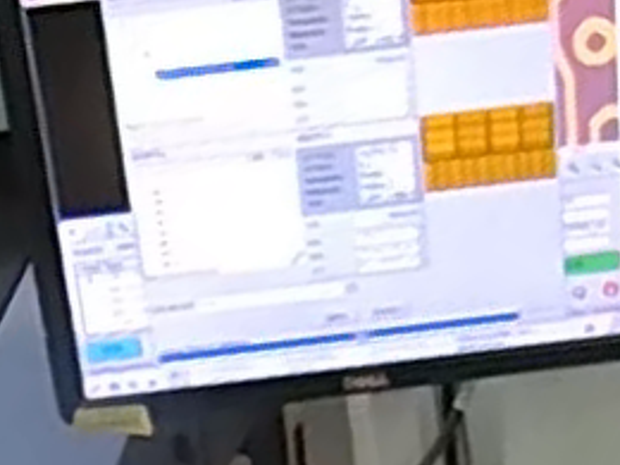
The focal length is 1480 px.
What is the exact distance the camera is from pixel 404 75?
844mm

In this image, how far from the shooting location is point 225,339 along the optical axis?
2.899 feet

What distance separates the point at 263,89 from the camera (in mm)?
840

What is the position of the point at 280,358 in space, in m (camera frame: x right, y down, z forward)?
(-0.018, 0.076, 0.888)

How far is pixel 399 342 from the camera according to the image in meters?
0.89

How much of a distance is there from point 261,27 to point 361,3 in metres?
0.06

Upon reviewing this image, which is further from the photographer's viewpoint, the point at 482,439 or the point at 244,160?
the point at 482,439

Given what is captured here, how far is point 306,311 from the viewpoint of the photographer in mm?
882

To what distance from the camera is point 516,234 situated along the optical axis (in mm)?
878

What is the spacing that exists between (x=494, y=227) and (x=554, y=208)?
0.04m

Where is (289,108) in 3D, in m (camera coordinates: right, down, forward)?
(-0.012, -0.070, 0.845)

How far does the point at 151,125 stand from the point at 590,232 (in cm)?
26.5

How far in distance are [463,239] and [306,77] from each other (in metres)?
0.14

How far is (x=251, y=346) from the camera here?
88.8cm

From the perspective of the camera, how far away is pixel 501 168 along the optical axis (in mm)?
865

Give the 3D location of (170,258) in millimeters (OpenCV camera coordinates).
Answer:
(-82, 15, 867)

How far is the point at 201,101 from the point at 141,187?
61mm

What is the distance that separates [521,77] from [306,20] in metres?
0.13

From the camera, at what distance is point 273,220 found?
2.838 feet

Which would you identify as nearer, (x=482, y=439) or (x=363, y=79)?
(x=363, y=79)
